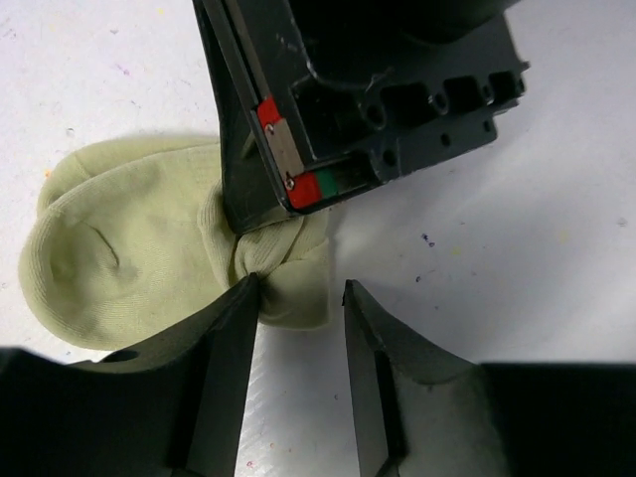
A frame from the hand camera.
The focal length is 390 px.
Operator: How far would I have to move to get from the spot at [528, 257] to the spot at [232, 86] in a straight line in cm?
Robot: ~12.6 centimeters.
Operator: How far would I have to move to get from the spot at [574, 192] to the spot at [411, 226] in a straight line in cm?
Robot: ~6.5 centimeters.
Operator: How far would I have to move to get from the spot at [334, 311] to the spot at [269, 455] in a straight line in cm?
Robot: ~6.4 centimeters.
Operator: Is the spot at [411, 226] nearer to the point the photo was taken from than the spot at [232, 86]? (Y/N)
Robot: N.
